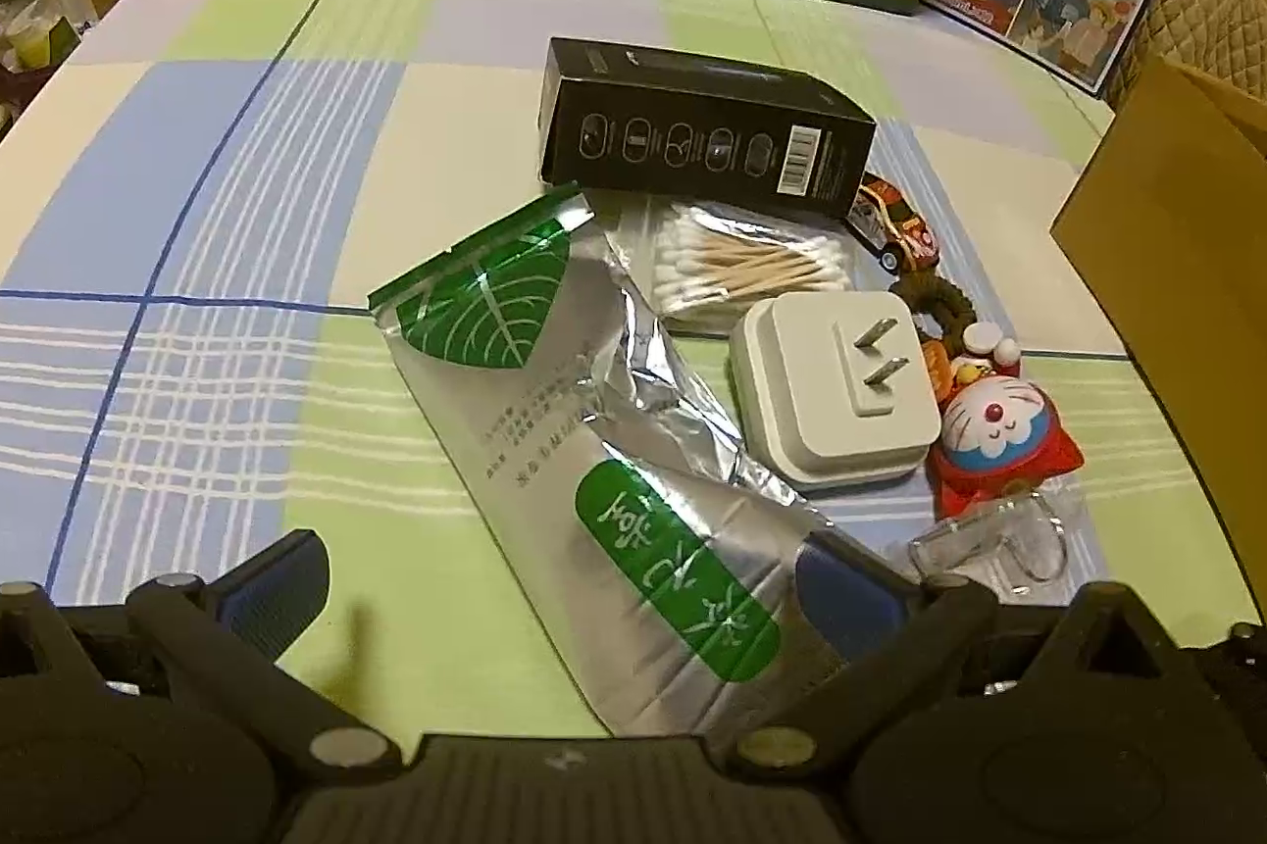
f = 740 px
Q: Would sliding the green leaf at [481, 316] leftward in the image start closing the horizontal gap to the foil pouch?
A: no
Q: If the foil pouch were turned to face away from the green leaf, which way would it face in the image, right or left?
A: right
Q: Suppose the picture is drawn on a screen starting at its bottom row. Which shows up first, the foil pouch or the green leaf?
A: the foil pouch
